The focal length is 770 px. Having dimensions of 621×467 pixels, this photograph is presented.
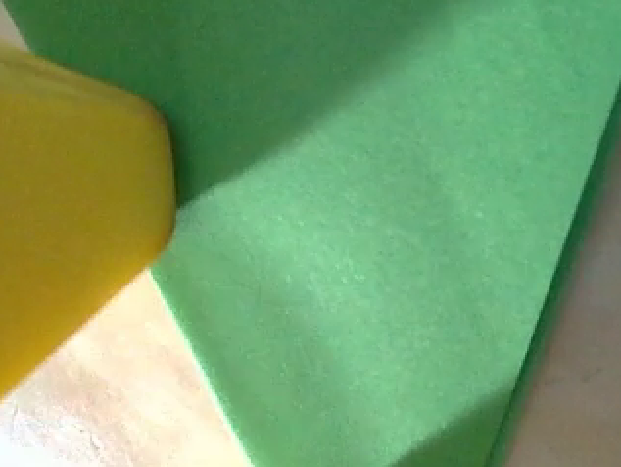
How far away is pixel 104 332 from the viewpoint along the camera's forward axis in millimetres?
104

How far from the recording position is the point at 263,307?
3.45 inches

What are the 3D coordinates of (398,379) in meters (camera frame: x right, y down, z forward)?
(0.009, 0.015, 0.081)

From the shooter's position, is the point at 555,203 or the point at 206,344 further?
the point at 206,344

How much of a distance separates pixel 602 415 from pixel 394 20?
0.042 meters

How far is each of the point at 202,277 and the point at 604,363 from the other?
46 mm

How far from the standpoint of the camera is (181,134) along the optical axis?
0.087m

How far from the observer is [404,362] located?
0.262ft

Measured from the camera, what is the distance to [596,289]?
0.226 feet

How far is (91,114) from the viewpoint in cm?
7.4

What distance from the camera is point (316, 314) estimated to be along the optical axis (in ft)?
0.276

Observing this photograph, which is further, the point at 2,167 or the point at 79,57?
the point at 79,57

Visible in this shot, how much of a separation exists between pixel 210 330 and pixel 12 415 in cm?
4.6

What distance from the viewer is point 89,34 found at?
9.0 centimetres

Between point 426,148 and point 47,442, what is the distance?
0.255 ft

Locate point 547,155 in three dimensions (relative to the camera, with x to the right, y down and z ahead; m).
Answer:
(0.021, -0.007, 0.067)

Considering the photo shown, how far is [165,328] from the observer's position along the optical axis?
0.321 ft

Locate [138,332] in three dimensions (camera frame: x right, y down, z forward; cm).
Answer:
(-2.2, 1.3, 10.1)

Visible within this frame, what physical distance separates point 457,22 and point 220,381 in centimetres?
5.1
